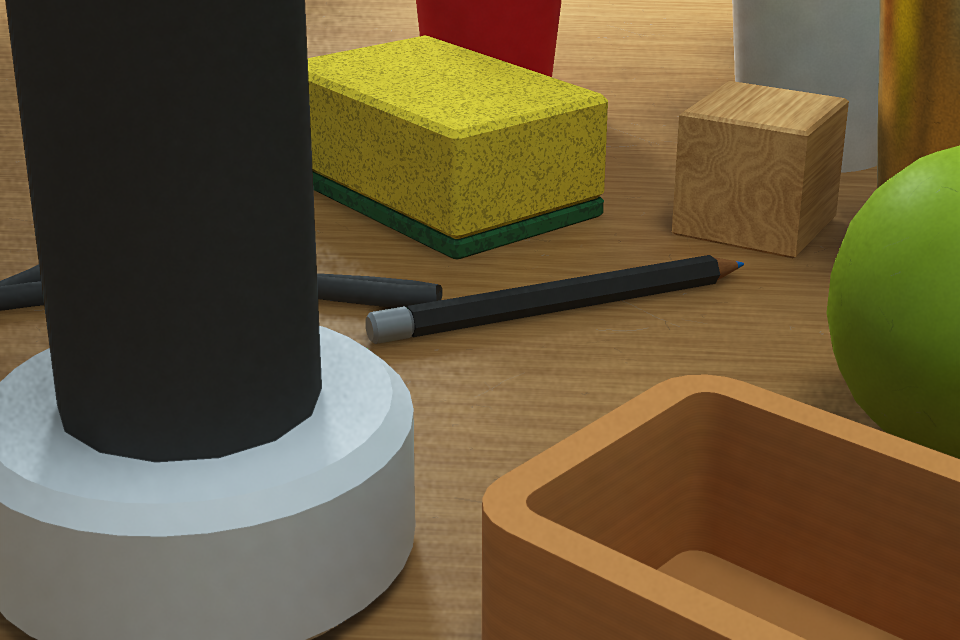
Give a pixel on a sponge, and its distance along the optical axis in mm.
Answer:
(455, 144), 430 mm

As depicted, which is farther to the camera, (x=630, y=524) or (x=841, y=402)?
(x=841, y=402)

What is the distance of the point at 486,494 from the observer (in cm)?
25.4

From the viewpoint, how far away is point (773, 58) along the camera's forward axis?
0.504 metres

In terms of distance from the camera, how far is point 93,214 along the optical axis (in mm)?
253

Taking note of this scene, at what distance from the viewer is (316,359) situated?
0.290m

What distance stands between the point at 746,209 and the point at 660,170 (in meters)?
0.074

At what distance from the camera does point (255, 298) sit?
0.265 metres

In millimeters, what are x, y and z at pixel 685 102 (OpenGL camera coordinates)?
(80, 85, -590)

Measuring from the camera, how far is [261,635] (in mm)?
269

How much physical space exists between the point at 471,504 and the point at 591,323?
0.096m

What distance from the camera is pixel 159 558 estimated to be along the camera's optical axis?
258mm

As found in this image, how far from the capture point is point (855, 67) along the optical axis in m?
0.497

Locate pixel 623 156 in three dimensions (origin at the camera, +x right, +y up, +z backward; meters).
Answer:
(0.050, 0.057, -0.531)

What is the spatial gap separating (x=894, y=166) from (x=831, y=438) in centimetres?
15.6

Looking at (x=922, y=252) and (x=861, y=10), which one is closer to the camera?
(x=922, y=252)

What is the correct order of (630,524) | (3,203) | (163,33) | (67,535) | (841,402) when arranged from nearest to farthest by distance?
(163,33) → (67,535) → (630,524) → (841,402) → (3,203)

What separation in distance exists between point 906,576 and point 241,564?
0.118 meters
